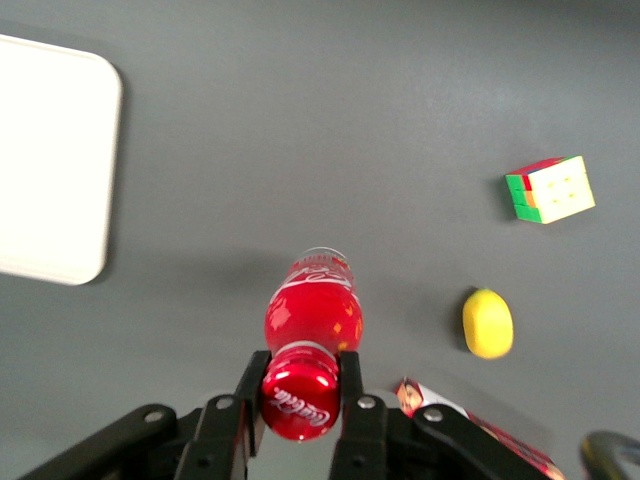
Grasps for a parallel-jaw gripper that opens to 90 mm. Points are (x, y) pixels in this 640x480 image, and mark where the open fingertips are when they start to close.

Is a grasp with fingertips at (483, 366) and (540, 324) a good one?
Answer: No

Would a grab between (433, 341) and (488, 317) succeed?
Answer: No

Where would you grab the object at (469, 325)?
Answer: [[449, 324], [516, 318]]

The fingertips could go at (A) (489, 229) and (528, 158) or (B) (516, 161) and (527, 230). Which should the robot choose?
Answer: B

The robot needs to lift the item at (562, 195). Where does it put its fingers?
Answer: [[521, 222], [566, 154]]

